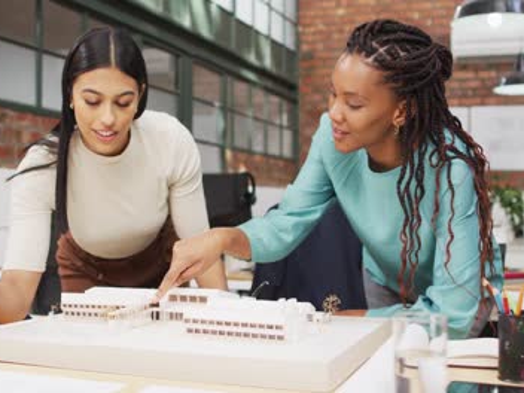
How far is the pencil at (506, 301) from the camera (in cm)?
106.5
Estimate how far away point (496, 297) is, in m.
1.059
